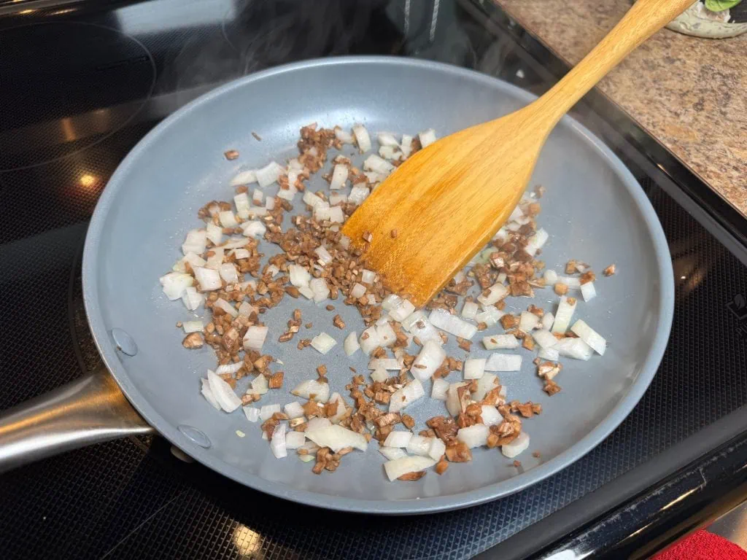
> Please report the distance between the lens and the diced onion seen at [337, 437]. Tell me briefly.
I'd say 407 millimeters.
> Could you check which is nearer to the camera, the spot at pixel [538, 386] or the pan rim seen at [382, 504]? Tell me briefly.
The nearer one is the pan rim seen at [382, 504].
> Next, the distance between the diced onion seen at [337, 437] and the spot at pixel [550, 222]. Tell me briefly.
It comes to 189 millimeters.
> What's the distance to the spot at pixel [374, 133] from the camera position? Tell me briefly.
Maybe 557 millimeters.
> How far is the spot at pixel [550, 222] from me, looking through this camera? Tell me briefly.
I'd say 504 millimeters.
> Camera distance of the spot at pixel [306, 418]? Tell me briefly.
Maybe 422 millimeters.
> Determine the distance from the pan rim seen at [382, 504] to the spot at pixel [538, 386]. Tell me briefly.
The distance is about 117 millimeters.
